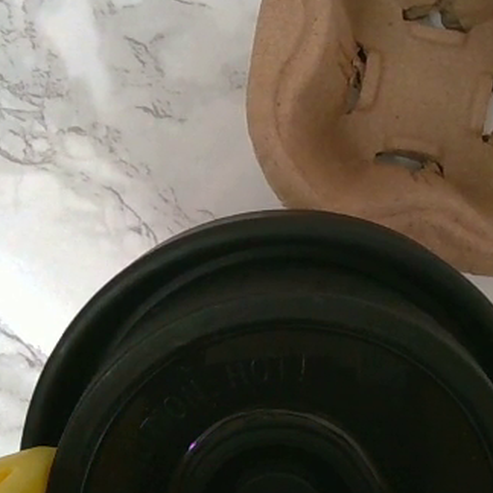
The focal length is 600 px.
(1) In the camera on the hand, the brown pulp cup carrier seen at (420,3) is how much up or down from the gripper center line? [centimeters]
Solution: up 6.5cm
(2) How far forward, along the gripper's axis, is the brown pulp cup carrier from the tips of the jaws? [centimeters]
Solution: about 13.3cm
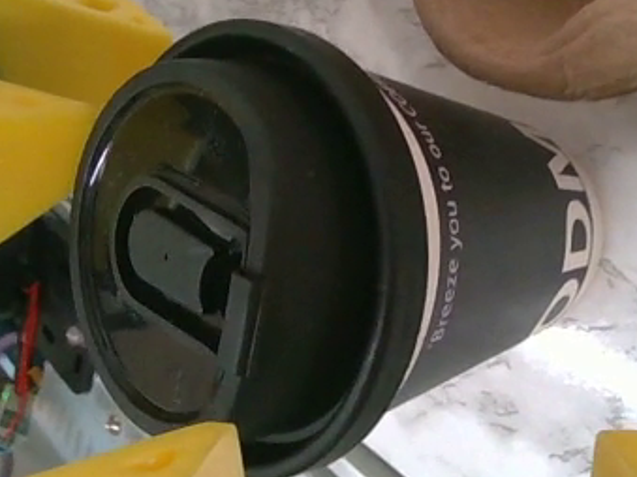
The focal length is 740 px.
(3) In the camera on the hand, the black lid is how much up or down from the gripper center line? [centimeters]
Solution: up 1.1cm
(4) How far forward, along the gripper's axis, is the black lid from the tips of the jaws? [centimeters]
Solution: about 3.6cm
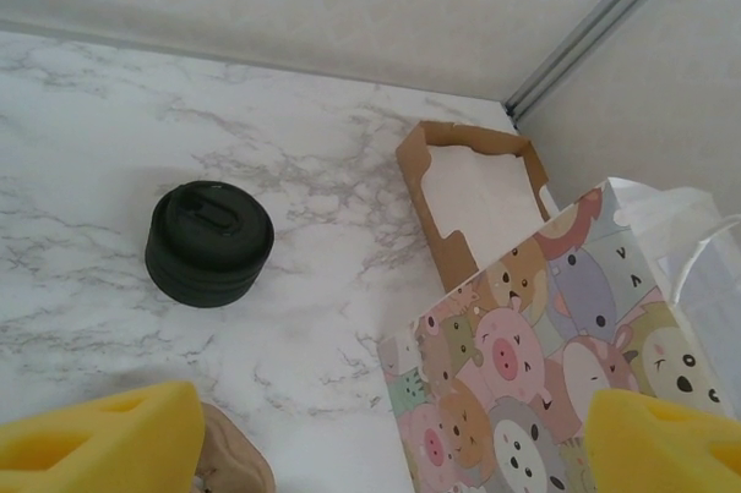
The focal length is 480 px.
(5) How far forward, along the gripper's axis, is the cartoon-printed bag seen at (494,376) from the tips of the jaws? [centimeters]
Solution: about 16.6cm
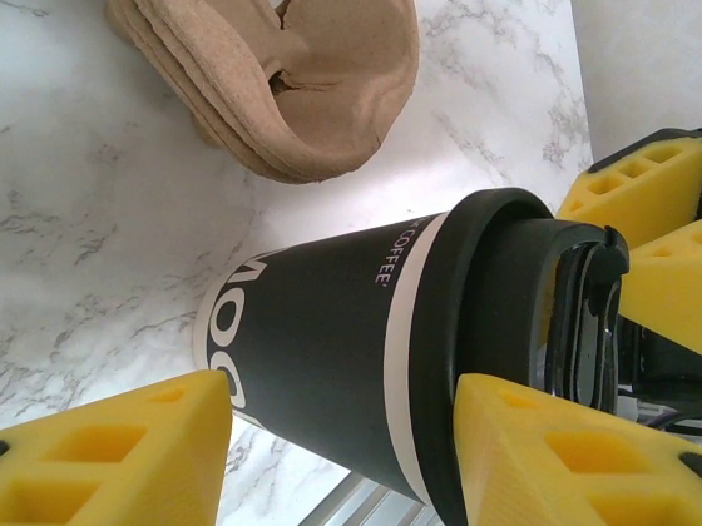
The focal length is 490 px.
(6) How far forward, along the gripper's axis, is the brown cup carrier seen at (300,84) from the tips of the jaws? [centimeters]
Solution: about 12.2cm
